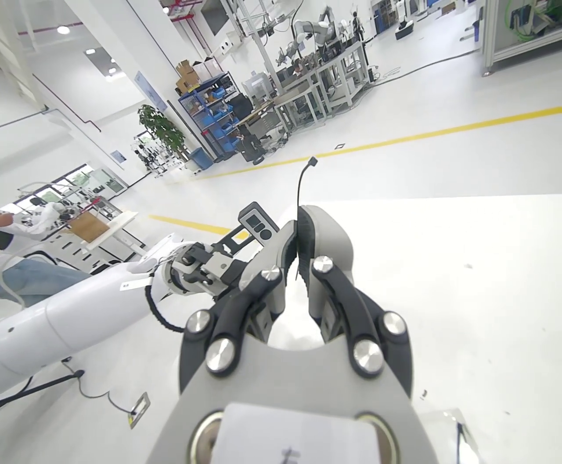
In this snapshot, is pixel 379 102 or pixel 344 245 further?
pixel 379 102

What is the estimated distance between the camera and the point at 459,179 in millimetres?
1393

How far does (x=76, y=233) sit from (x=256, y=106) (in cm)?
344.7

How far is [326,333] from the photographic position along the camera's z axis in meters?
0.084

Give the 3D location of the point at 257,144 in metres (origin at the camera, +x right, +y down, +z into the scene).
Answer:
(-0.805, -1.454, 3.933)

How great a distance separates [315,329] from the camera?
37.0 centimetres

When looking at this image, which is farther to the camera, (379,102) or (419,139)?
(379,102)

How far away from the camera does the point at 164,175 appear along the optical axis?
19.912ft

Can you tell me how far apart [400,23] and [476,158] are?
545.9cm

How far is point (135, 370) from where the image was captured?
1.471m

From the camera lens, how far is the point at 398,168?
1787mm

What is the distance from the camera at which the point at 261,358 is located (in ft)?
0.197

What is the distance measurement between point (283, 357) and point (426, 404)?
311 mm

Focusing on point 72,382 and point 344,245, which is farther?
point 72,382

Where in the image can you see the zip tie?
(312, 161)

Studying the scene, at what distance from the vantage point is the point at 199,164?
525.7 centimetres

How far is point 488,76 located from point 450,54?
4.789 feet

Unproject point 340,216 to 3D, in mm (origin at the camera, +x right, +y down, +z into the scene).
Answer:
(126, -2, 586)
